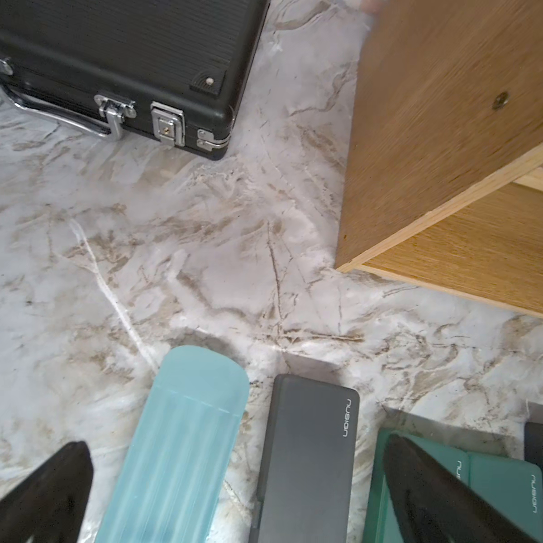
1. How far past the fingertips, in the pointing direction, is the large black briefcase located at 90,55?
Estimated 22.0 centimetres.
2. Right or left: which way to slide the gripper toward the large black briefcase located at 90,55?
I'm going with left.
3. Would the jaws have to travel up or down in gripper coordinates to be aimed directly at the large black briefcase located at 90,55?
Shift up.
